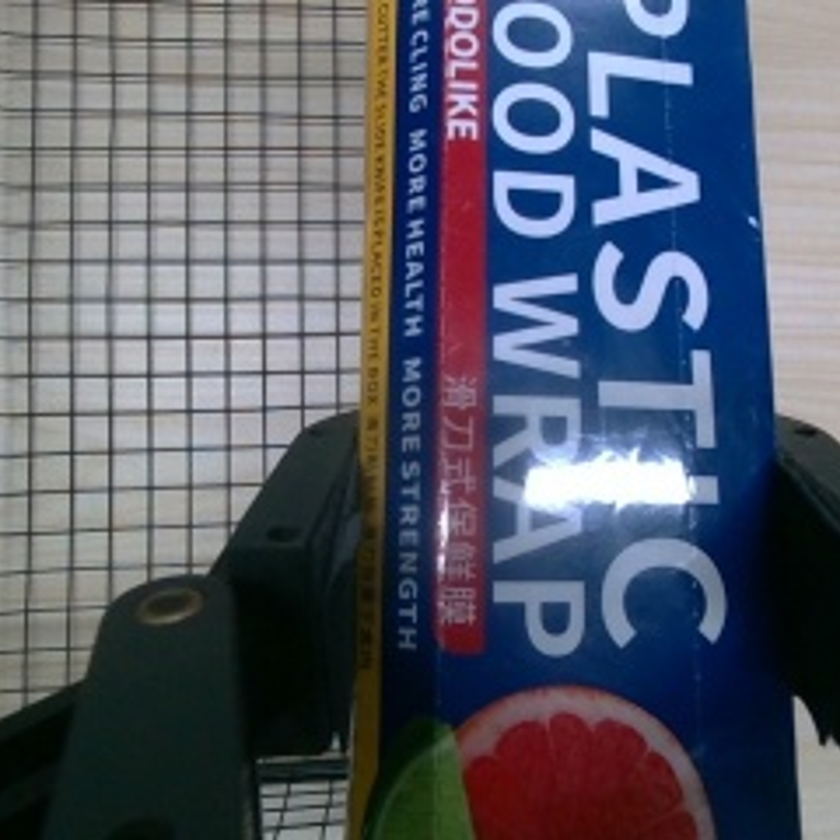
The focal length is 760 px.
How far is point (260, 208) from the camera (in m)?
0.27
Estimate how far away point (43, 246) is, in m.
0.26
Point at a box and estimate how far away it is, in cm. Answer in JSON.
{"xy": [575, 698], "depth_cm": 7.3}
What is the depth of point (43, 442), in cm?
25.4
